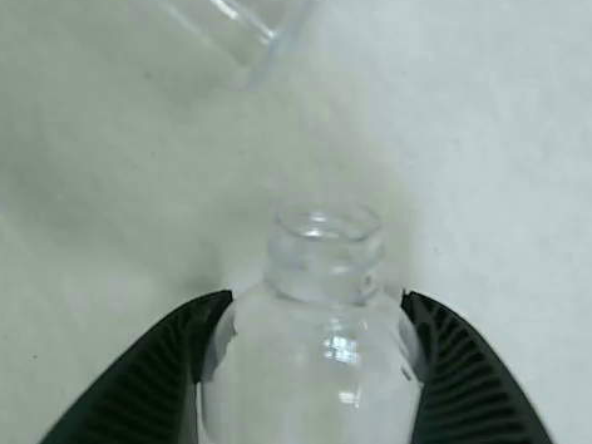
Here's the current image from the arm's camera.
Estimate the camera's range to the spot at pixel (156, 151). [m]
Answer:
0.12 metres
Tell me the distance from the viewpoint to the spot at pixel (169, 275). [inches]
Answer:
5 inches
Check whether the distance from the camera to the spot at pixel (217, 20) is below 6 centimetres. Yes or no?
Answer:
no
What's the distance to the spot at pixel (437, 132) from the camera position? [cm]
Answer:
11 centimetres
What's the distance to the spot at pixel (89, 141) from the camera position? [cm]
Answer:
12 centimetres
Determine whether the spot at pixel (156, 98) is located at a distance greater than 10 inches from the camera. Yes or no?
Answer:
no
